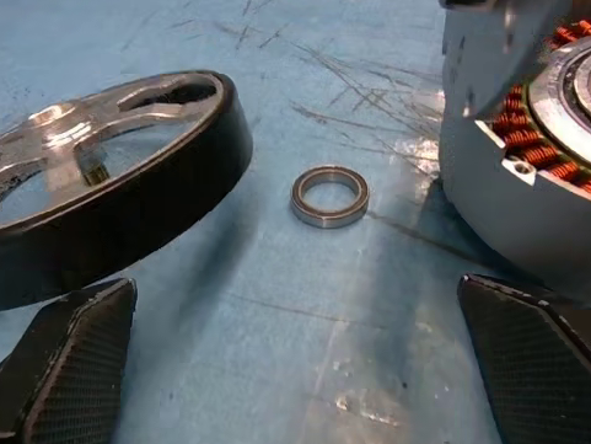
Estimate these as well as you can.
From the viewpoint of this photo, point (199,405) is 3.7 inches away.
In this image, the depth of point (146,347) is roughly 4.0 inches.
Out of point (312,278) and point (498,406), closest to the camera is point (498,406).
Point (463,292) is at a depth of 4.0 inches.
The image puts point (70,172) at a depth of 4.4 inches.
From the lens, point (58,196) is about 4.1 inches away.
